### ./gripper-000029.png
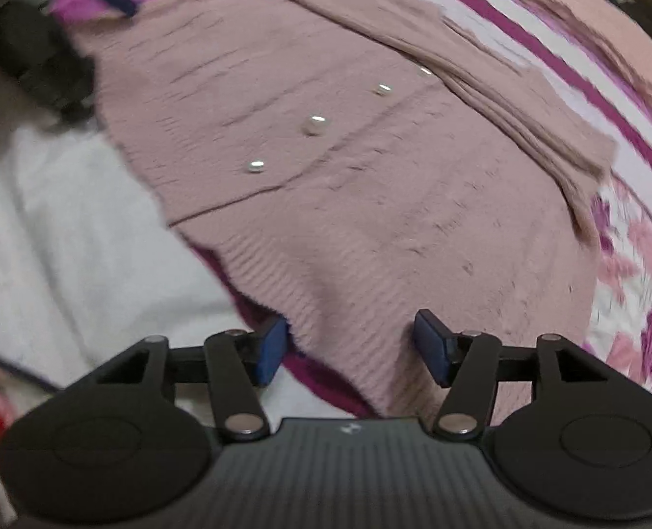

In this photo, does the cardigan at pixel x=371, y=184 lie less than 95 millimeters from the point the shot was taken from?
No

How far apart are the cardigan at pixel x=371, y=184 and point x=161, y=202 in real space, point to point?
117 millimeters

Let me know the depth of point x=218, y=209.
173 millimeters

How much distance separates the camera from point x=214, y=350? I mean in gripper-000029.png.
88 millimeters

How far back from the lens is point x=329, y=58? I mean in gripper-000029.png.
266 millimeters

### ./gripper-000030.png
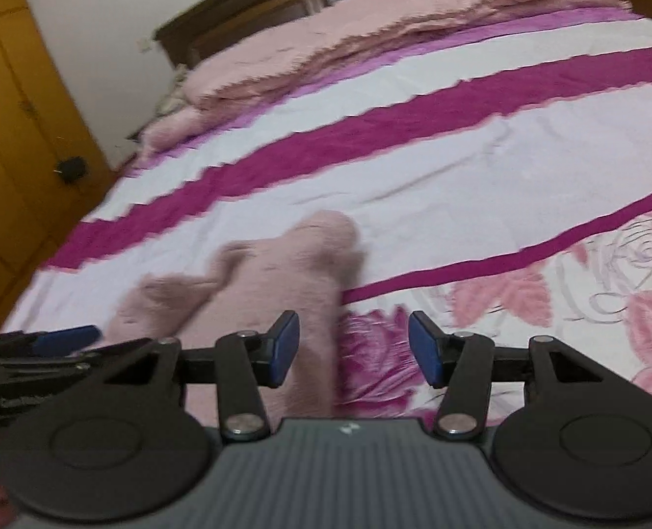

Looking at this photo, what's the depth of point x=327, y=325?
174 millimeters

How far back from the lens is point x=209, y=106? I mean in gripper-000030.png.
970 millimeters

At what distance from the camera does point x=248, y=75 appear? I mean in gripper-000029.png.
231 millimeters

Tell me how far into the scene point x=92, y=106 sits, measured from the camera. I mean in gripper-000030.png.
2081 millimeters

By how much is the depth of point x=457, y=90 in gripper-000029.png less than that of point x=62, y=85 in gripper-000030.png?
1628 millimeters

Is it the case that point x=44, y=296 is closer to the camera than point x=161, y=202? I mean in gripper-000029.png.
Yes

